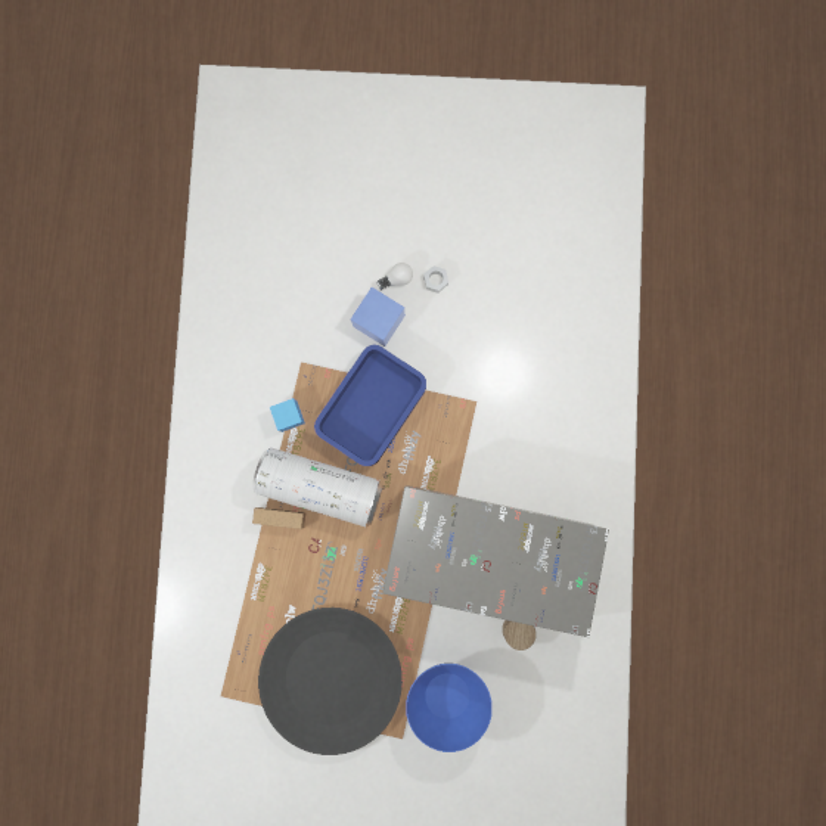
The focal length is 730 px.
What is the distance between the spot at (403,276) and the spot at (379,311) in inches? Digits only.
2
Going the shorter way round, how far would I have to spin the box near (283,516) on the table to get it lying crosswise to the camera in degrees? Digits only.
6
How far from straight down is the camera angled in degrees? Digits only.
5
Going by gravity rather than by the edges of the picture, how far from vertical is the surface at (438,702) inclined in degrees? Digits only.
90
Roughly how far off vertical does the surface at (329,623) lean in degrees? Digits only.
69
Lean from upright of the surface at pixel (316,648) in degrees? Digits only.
90
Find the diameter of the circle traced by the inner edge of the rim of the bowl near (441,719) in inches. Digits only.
3
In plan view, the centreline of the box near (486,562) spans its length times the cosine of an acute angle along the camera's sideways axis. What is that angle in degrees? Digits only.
12
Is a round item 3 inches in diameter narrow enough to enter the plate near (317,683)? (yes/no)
yes
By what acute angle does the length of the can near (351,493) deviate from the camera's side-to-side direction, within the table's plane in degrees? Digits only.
17
